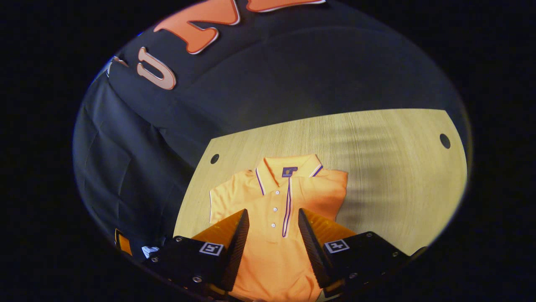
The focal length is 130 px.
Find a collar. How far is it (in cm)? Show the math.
Pixel: (269, 171)
Opposite edges: (257, 178), (316, 157)
Span in pixels = sqrt((316 - 257)**2 + (178 - 157)**2) = 63 px
Real span ~ 15.2 cm
Depth = focal length * real span / span in pixels = 130 * 15.2 / 63 = 31.4 cm
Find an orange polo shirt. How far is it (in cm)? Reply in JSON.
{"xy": [289, 185], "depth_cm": 26.9}
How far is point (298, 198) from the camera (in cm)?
24.4
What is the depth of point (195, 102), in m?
0.431
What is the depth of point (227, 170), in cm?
44.7
